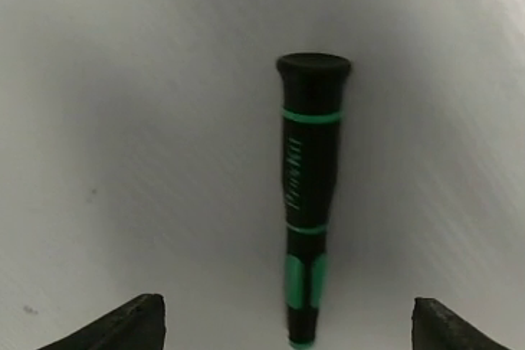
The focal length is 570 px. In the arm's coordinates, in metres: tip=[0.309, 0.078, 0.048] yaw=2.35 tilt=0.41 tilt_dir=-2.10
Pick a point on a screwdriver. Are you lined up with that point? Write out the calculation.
Screwdriver: pixel (308, 219)
Where the gripper would land: (299, 257)
Offset right in the image ~ 0.003 m
Offset up in the image ~ 0.014 m
Image right, in the arm's axes = (cos(yaw), sin(yaw)) = (cos(2.35), sin(2.35)) = (-0.703, 0.711)
Image up, in the arm's axes = (-sin(yaw), cos(yaw)) = (-0.711, -0.703)
Move = offset right * image right + offset up * image up = 0.003 * (-0.703, 0.711) + 0.014 * (-0.711, -0.703) = (-0.012, -0.008) m
Goal = tip + move = (0.309, 0.078) + (-0.012, -0.008) = (0.297, 0.070) m
Length of the move = sqrt((-0.012)**2 + (-0.008)**2) = 0.014 m
Lined up (within 0.02 m)? 0.014 < 0.02, so yes
